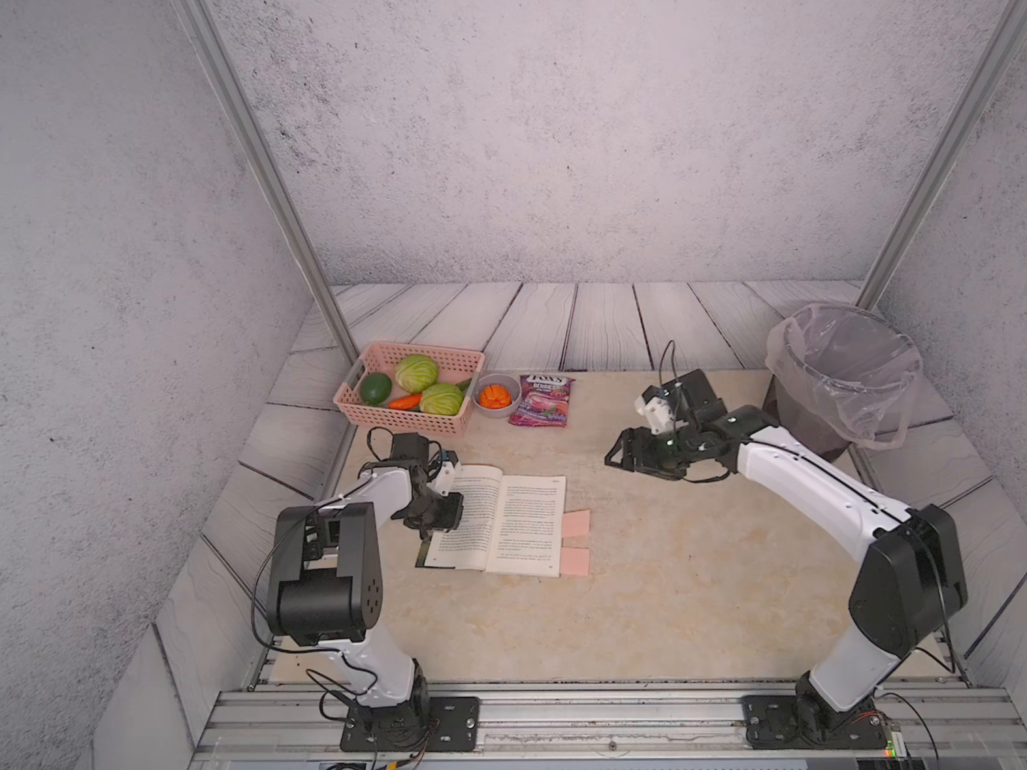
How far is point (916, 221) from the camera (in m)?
0.943
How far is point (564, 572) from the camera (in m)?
0.900
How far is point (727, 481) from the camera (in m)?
0.698
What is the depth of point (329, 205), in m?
0.947
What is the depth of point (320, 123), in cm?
83.9
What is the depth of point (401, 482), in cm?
67.7
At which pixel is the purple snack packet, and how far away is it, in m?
(541, 401), 1.148 m
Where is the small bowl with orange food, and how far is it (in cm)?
(494, 394), 110.2 cm
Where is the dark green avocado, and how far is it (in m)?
(375, 386), 1.158 m
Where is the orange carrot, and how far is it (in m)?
(409, 401), 1.131 m
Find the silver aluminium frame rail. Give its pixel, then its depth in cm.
(522, 721), 75.9 cm
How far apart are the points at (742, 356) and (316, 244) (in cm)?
100.1
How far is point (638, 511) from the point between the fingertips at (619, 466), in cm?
18.9
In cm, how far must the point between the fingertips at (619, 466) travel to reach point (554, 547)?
21.2
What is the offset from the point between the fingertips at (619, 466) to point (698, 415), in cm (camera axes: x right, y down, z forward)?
8.9, -9.0, -17.5
